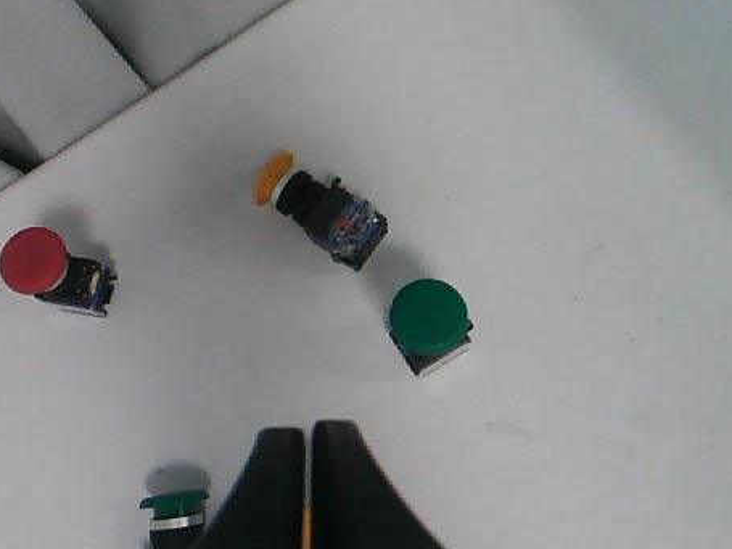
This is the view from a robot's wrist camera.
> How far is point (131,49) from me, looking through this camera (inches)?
Its depth is about 19.8 in.
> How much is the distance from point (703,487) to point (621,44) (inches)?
Just about 10.4 in.
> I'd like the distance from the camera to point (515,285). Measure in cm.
Estimated at 46.6 cm.
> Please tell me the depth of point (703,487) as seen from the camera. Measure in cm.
I'd say 42.7 cm.
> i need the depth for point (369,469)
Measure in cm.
The depth is 9.9 cm.
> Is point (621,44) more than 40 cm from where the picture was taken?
Yes.
